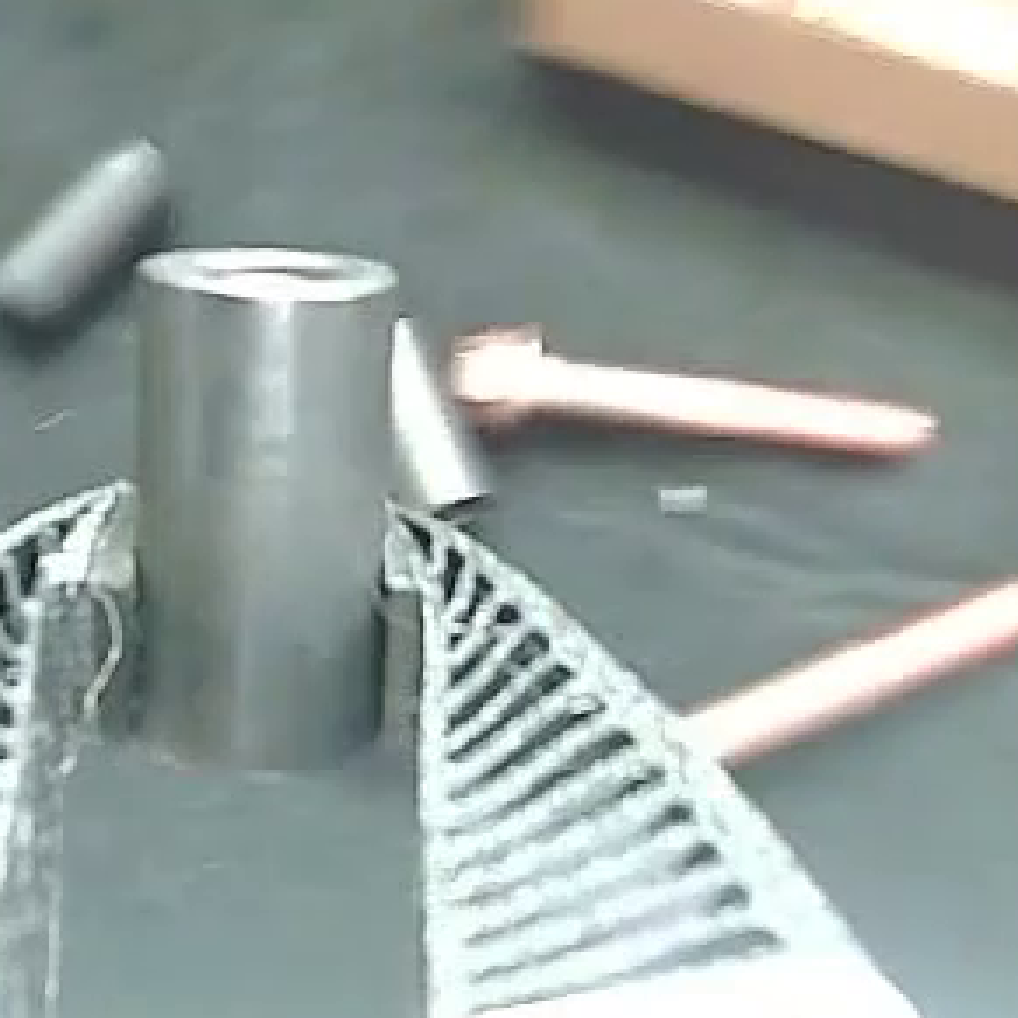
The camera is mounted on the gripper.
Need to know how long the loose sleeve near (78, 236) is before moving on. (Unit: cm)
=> 4.5 centimetres.
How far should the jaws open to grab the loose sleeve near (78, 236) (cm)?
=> 2.0 centimetres.
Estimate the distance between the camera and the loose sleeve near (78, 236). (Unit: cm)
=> 30.7 centimetres.
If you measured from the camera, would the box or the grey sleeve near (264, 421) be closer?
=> The grey sleeve.
